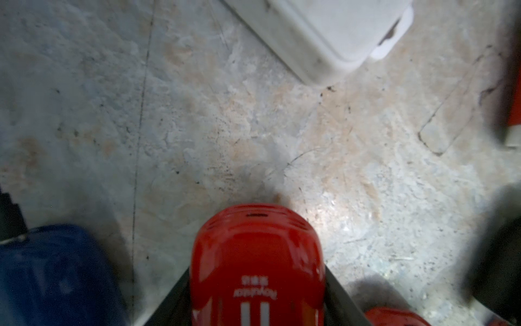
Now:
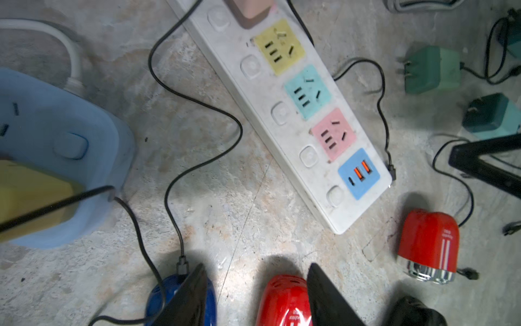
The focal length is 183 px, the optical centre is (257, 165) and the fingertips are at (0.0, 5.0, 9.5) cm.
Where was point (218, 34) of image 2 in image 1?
out of view
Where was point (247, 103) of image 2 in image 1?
out of view
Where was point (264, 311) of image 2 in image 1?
[194, 275]
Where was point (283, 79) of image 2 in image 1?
out of view
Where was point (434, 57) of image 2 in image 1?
out of view
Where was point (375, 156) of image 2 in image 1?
out of view
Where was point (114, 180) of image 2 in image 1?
out of view
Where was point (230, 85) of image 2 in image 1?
out of view
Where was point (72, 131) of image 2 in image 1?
out of view
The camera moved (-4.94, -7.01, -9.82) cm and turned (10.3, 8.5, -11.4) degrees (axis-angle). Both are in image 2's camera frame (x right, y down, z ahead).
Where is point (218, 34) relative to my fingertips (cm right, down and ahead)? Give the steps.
Match in image 1: out of view, so can't triangulate
Depth by eye ≈ 14.3 cm
Right of the camera ≈ -3.0 cm
Down from the camera ≈ -9.6 cm
From the fingertips = (right, down, depth) − fingertips = (-3.0, -9.6, 14.3) − (0.0, 5.0, 9.5) = (-3.0, -14.6, 4.8) cm
Would the fingertips close on that exact spot? no
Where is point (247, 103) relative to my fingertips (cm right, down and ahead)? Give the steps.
Match in image 1: out of view, so can't triangulate
Depth by eye ≈ 15.0 cm
Right of the camera ≈ -0.8 cm
Down from the camera ≈ -4.8 cm
From the fingertips = (right, down, depth) − fingertips = (-0.8, -4.8, 15.0) − (0.0, 5.0, 9.5) = (-0.8, -9.8, 5.5) cm
Would the fingertips close on that exact spot? no
